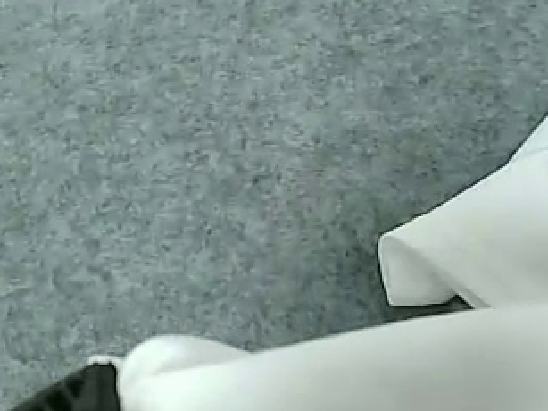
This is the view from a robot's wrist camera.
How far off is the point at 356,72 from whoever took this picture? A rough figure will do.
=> 35 cm
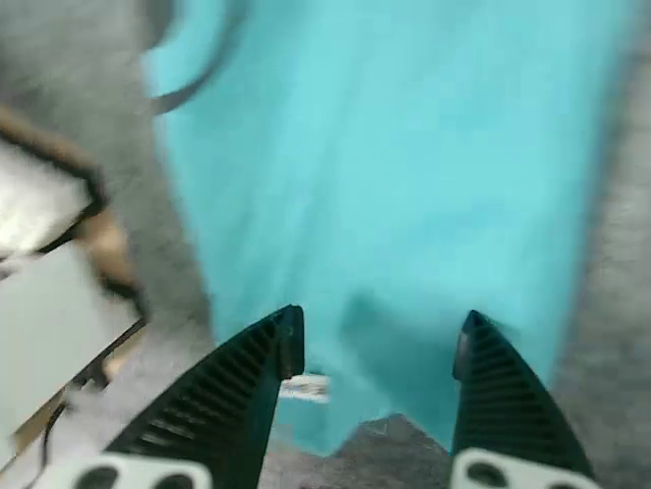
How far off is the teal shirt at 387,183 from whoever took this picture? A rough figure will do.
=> 14 cm
